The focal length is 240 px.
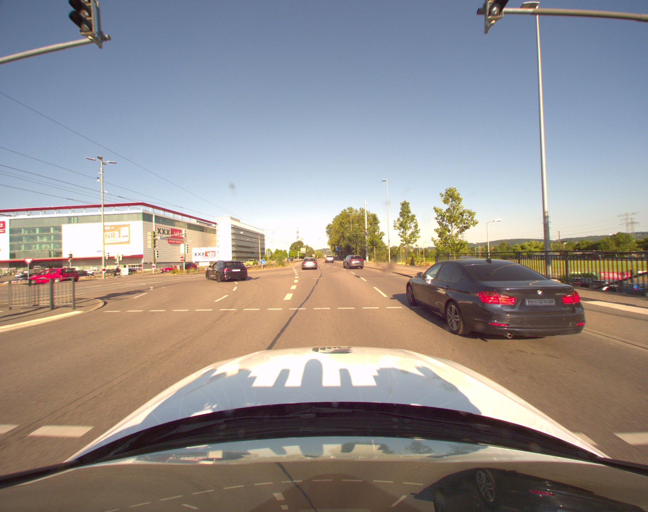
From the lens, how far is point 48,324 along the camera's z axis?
622 cm

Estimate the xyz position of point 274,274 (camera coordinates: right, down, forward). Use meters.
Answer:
(-4.85, 1.78, 21.84)

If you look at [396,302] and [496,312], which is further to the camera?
[396,302]

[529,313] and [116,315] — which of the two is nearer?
[529,313]

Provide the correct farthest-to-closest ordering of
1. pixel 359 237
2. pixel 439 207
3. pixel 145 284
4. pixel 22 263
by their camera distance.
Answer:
pixel 359 237, pixel 22 263, pixel 439 207, pixel 145 284

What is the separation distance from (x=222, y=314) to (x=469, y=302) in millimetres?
6051

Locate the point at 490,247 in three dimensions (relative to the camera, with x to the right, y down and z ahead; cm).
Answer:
(1523, -70, 2283)

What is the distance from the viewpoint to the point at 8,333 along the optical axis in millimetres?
5486

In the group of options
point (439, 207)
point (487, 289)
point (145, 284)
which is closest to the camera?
point (487, 289)

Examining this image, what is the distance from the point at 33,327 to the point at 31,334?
2.77 ft

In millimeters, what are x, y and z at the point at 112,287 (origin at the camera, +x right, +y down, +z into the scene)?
(-13351, 1997, 14983)

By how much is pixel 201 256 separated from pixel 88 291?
6794cm

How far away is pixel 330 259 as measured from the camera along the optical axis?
53.5m

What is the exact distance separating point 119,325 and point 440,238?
21.9 m

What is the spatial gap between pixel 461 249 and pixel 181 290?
20418mm

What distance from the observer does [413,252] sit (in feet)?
96.5

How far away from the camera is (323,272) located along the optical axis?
2357 cm

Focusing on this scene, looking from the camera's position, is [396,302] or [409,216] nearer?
[396,302]

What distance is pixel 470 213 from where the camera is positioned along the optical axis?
20315 mm

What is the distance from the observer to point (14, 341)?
4834 millimetres

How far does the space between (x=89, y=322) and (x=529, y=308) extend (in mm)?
9491

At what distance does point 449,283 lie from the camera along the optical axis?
5072mm

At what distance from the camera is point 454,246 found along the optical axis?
803 inches
